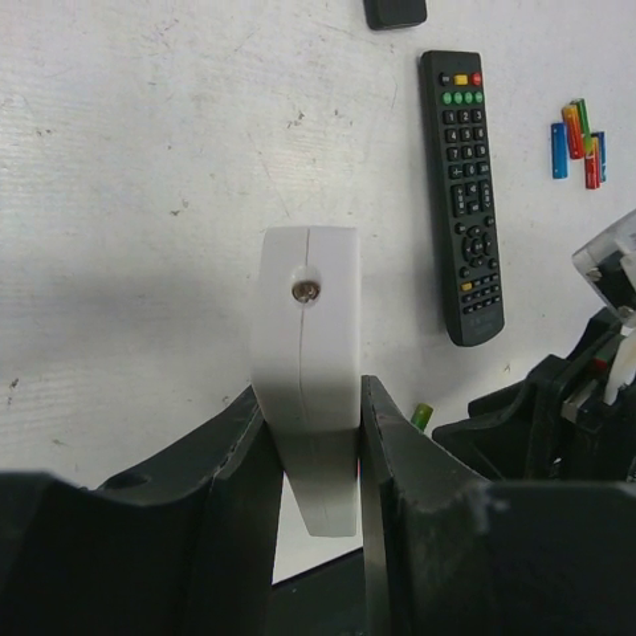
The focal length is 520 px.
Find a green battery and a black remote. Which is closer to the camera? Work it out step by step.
Green battery: pixel (578, 102), depth ≈ 41.3 cm
Black remote: pixel (452, 76), depth ≈ 31.2 cm
Compare the depths: 31.2 < 41.3
Closer: black remote
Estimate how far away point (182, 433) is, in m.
0.256
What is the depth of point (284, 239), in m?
0.100
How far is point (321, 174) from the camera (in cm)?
28.2
